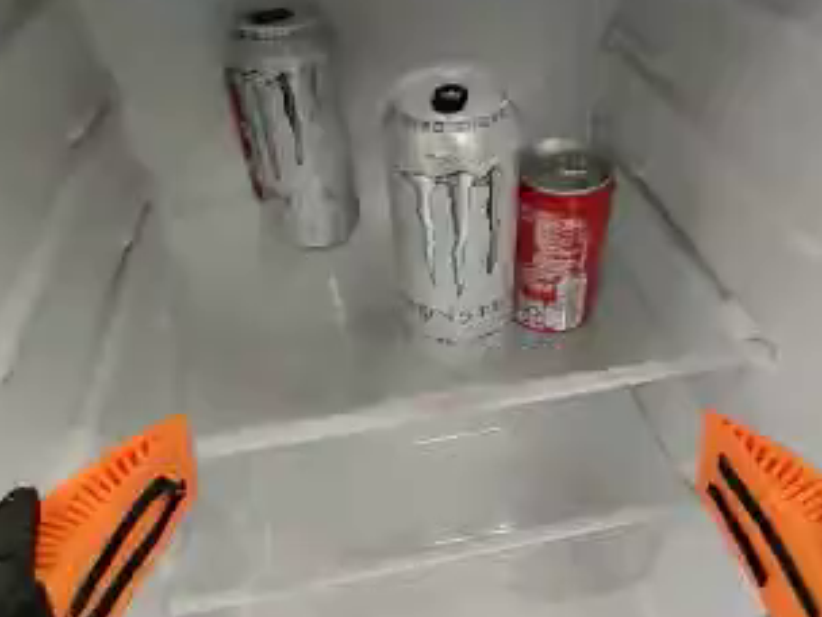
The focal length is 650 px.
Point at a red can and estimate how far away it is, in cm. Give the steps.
Pixel: (563, 242)
Opposite edges: (548, 334), (572, 141)
Size in the image = √((572 - 548)² + (334 - 141)²) = 194 px
Physical size ≈ 11.2 cm
Depth = focal length · physical size / size in the image = 650 · 11.2 / 194 = 37.5 cm
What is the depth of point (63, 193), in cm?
36.9
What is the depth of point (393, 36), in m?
0.477
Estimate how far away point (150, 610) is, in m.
0.413
